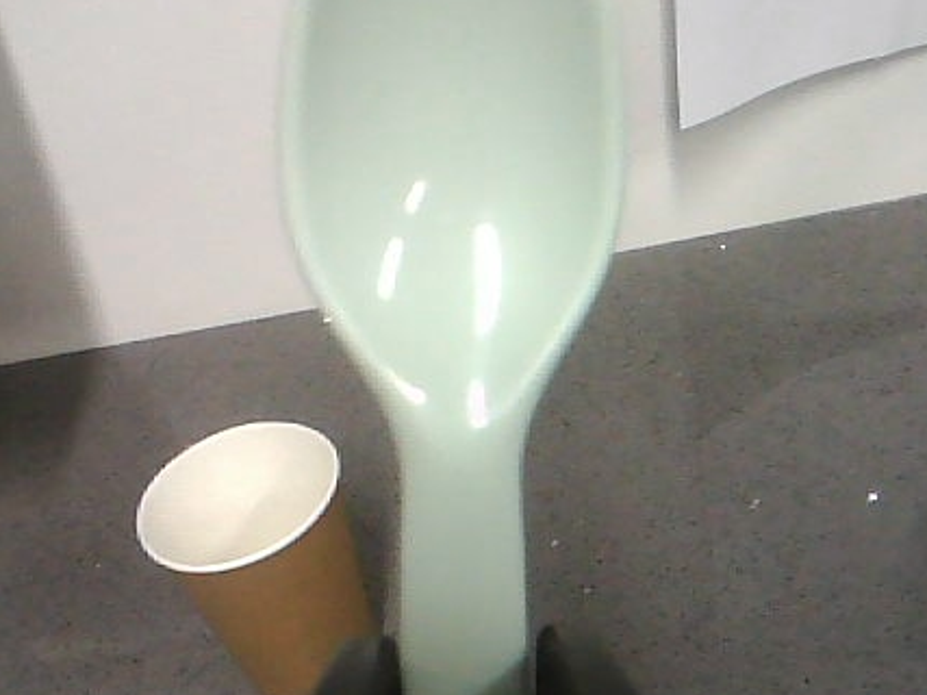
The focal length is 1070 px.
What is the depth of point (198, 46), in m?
0.686
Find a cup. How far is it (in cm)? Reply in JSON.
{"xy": [239, 513], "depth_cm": 50.6}
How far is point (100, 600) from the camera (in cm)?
61.8
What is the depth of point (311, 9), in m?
0.128
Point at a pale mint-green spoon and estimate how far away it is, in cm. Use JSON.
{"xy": [452, 153], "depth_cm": 13.1}
